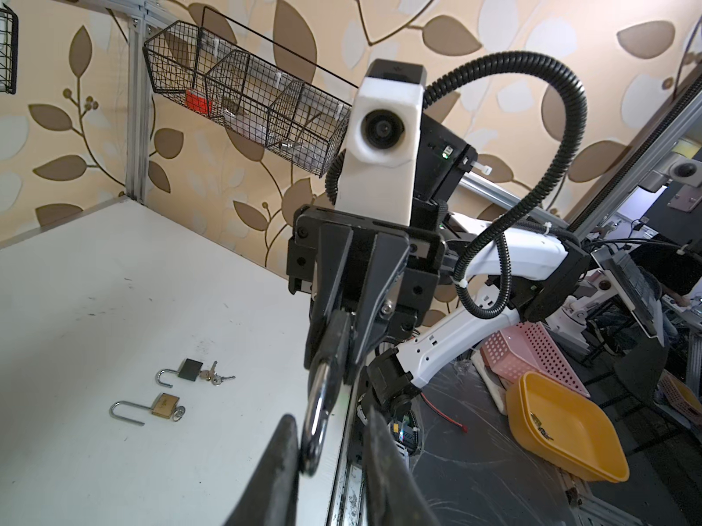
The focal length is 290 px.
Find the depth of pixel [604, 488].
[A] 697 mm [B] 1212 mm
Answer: A
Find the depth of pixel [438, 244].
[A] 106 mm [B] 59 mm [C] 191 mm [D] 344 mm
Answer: C
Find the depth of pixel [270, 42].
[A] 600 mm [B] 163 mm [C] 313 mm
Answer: A
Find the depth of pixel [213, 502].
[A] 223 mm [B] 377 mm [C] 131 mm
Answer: B
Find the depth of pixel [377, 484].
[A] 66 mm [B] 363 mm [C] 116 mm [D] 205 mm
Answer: A
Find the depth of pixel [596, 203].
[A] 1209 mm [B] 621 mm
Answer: B
